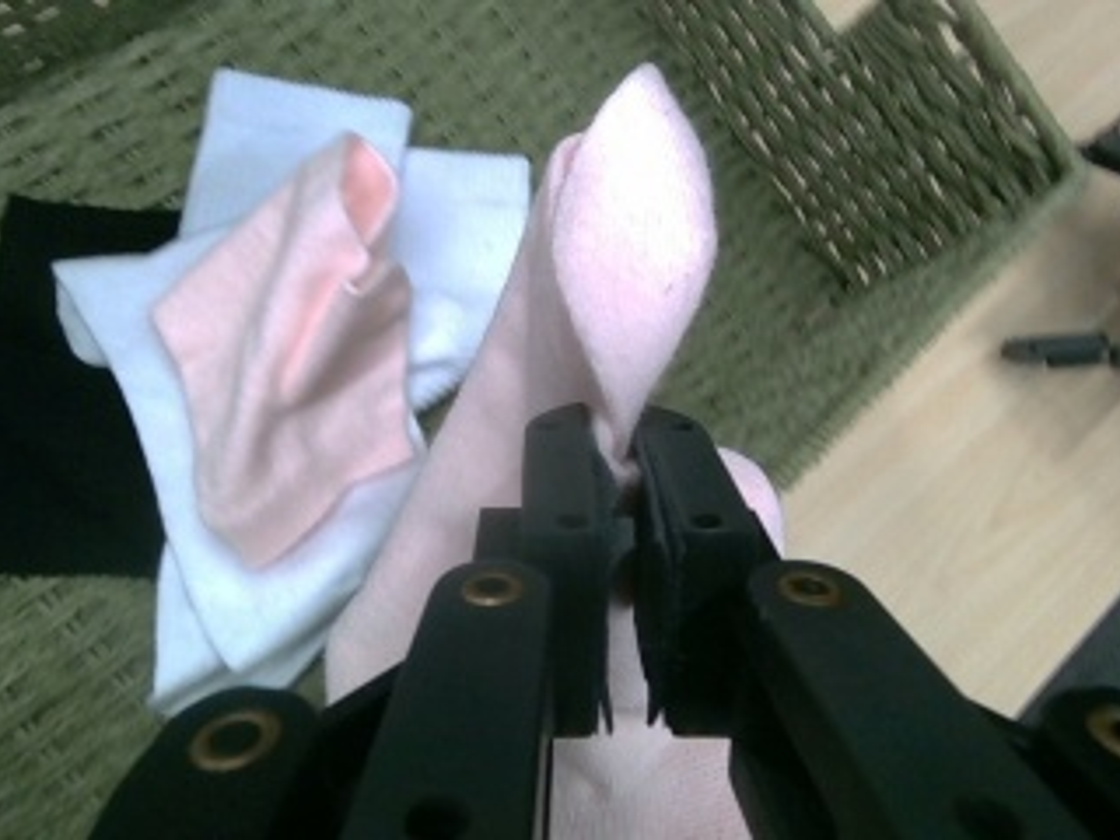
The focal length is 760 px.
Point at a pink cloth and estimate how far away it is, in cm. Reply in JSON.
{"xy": [281, 320], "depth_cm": 20.4}
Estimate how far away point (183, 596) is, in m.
0.216
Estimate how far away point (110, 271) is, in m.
0.231
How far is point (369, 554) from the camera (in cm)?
22.7
